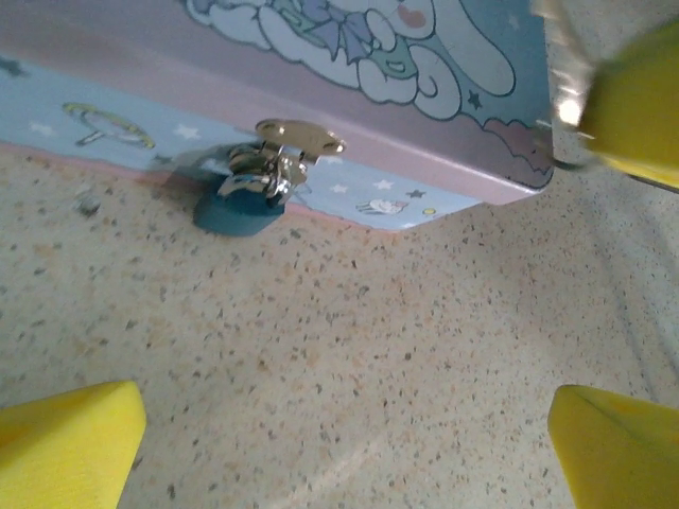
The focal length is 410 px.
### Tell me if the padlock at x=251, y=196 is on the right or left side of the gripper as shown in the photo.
Left

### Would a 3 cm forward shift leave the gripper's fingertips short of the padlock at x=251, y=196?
Yes

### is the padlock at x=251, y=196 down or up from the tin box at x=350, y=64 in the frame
Down

